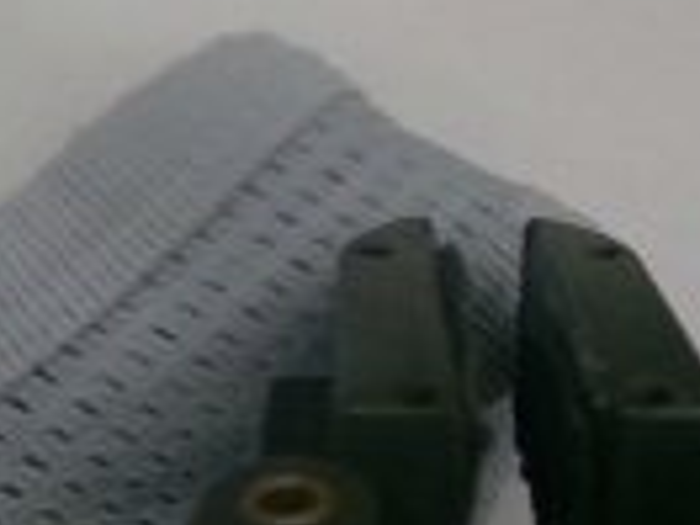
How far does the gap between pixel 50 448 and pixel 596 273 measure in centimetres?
4.6

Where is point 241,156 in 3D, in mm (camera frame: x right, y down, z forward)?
(-11, -10, 114)

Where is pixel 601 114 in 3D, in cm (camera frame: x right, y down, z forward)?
(3.5, -2.1, 16.0)

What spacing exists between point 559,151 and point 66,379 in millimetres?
83

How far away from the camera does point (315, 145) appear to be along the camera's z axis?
118 mm

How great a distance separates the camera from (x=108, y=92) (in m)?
0.14

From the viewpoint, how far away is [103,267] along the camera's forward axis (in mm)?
100

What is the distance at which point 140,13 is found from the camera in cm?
14.1

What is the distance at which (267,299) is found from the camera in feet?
0.35

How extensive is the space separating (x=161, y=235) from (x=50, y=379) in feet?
0.06

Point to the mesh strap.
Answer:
[55,347]

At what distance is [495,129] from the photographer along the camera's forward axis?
153 millimetres

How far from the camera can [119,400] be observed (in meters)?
0.10

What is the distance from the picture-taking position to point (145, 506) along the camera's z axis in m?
0.10
